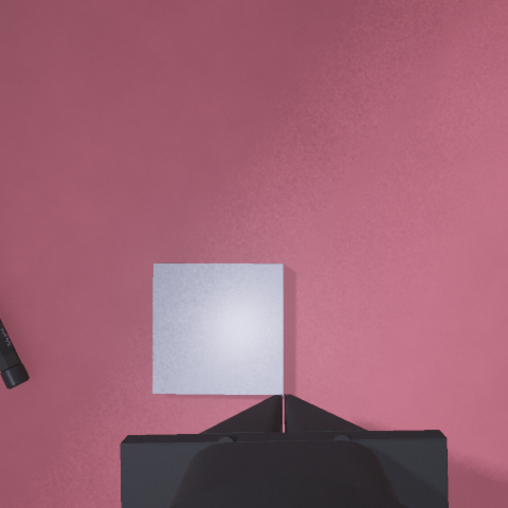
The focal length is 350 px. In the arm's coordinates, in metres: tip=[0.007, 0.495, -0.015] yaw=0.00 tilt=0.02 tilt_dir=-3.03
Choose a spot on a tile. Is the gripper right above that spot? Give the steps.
Tile: pixel (218, 328)
Spot straight below the gripper: (284, 376)
Error right in the image: about -0.034 m
Error up in the image: about 0.027 m
Image right, in the arm's axes = (cos(yaw), sin(yaw)) = (cos(0.00), sin(0.00)) = (1.000, 0.000)
Image up, in the arm's axes = (-sin(yaw), cos(yaw)) = (0.000, 1.000)
Move = error right * image right + error up * image up = -0.034 * (1.000, 0.000) + 0.027 * (0.000, 1.000) = (-0.034, 0.027) m
Target = tip + move = (0.007, 0.495) + (-0.034, 0.027) = (-0.027, 0.522) m
Length of the move = sqrt((-0.034)^2 + 0.027^2) = 0.043 m
Lined up (within 0.02 m)? 0.043 >= 0.02, so no
